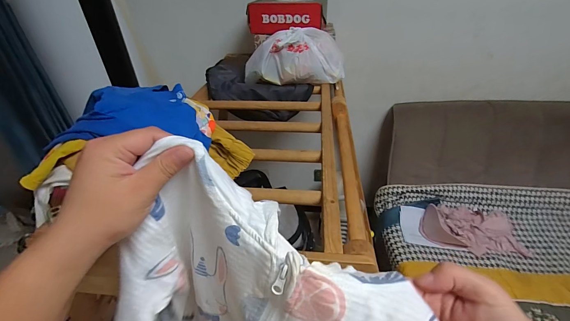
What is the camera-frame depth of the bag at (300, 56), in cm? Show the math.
Edges: (245, 64), (343, 61)
True span across the view ≈ 34.5 cm
Span in the image = √((343 − 245)² + (64 − 61)²) = 98 px
Focal length ≈ 280 px
Depth = focal length × true span / span in the image = 280 × 34.5 / 98 = 98.6 cm
